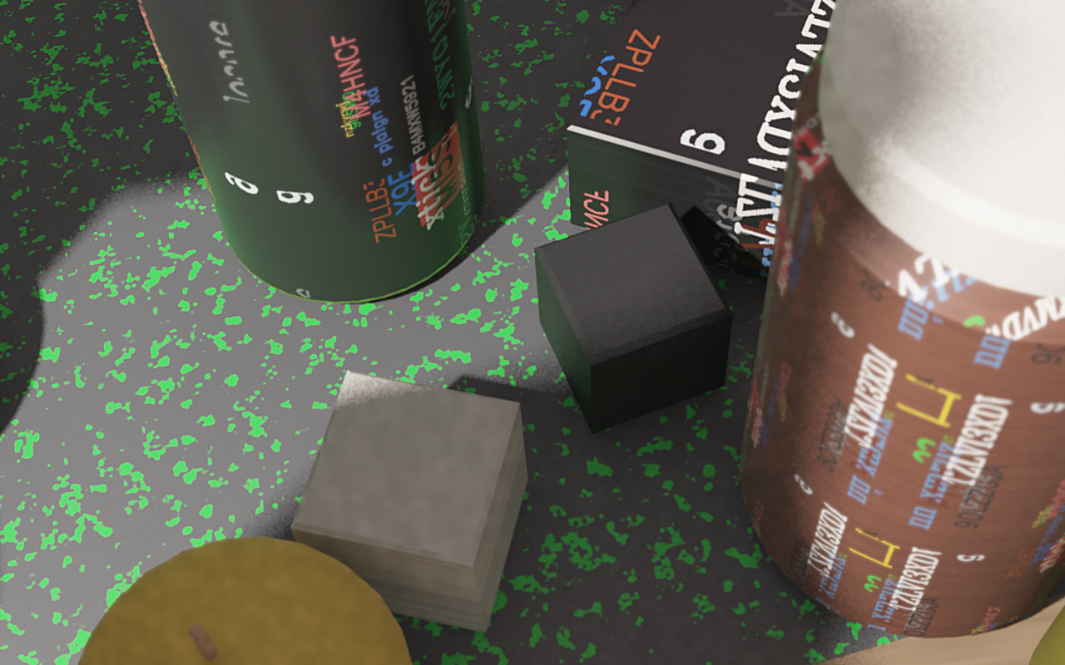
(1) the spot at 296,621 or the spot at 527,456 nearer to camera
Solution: the spot at 296,621
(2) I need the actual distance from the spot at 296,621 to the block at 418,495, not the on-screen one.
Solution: 41 millimeters
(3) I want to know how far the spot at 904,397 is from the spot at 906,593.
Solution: 68 millimeters
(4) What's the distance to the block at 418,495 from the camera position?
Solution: 281 millimeters
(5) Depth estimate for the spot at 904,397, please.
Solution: 223 millimeters
